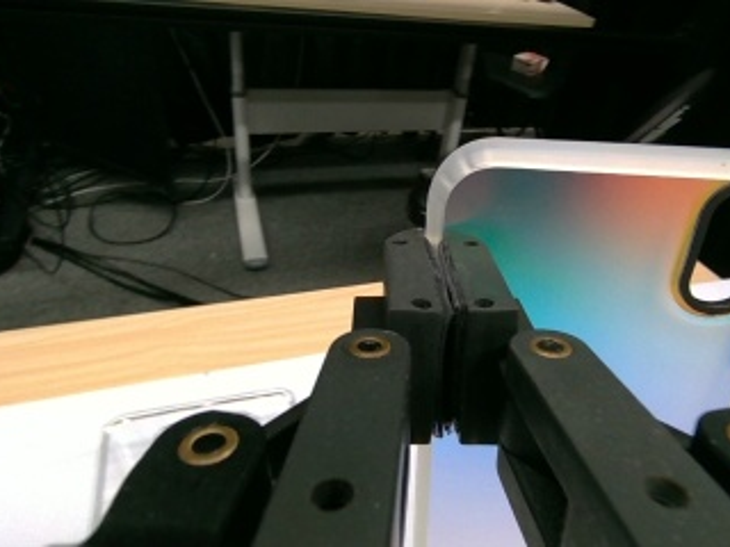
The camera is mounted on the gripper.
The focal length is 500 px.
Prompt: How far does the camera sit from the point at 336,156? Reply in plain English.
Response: 6.7 ft or so.

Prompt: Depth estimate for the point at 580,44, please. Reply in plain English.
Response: The camera is 3.6 ft from the point at 580,44.

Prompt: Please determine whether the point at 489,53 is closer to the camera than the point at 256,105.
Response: No.

